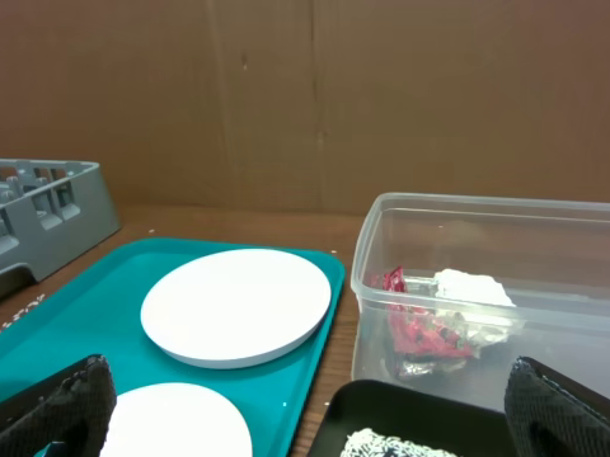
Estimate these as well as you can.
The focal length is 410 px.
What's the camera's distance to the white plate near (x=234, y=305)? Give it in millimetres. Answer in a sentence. Measured from the camera, the white plate near (x=234, y=305) is 422 mm away.
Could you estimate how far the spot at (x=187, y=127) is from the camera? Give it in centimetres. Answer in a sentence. The range from the camera to the spot at (x=187, y=127) is 64.7 cm.
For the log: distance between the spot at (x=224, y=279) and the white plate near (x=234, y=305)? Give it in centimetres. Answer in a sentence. The segment joining the spot at (x=224, y=279) and the white plate near (x=234, y=305) has a length of 4.6 cm.
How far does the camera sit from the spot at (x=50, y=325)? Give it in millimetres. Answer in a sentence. The range from the camera to the spot at (x=50, y=325) is 418 mm.
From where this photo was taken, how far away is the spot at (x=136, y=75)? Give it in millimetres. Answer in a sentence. The spot at (x=136, y=75) lies at roughly 631 mm from the camera.
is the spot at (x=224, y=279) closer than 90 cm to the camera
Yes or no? yes
